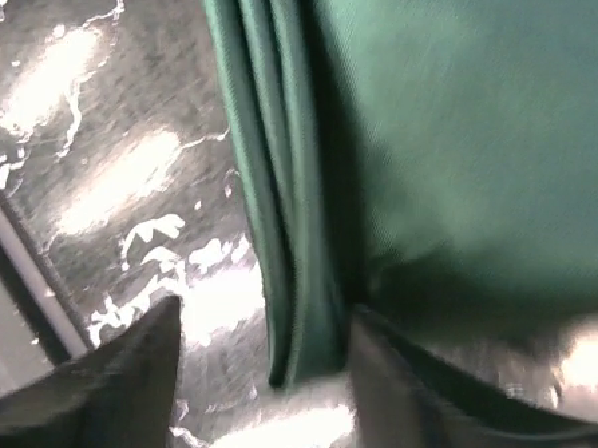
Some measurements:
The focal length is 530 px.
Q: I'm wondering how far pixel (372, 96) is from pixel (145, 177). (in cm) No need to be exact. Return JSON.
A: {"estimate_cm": 9}
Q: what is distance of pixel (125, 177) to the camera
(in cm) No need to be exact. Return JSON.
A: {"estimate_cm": 19}
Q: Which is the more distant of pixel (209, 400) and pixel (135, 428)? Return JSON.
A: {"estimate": "pixel (209, 400)"}
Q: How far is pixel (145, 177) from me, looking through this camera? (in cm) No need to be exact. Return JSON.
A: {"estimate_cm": 18}
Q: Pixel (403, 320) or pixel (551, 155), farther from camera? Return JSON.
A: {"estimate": "pixel (403, 320)"}
